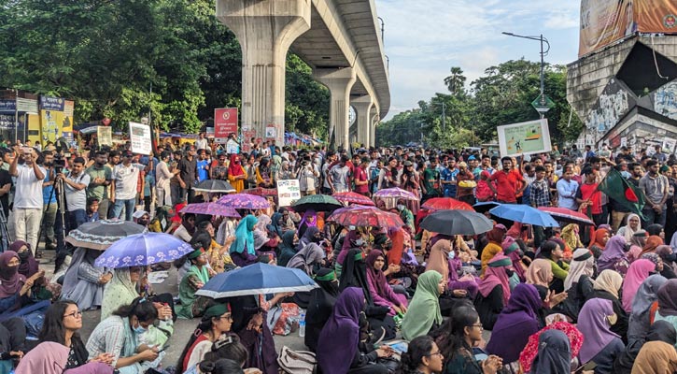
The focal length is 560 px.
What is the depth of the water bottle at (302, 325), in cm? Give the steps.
Endpoints: (302, 311), (301, 337)
Physical span ≈ 29.8 cm
Span in the image = √((302 − 301)² + (337 − 311)²) = 26 px
Distance = focal length × physical span / span in the image = 560 × 29.8 / 26 = 641.8 cm
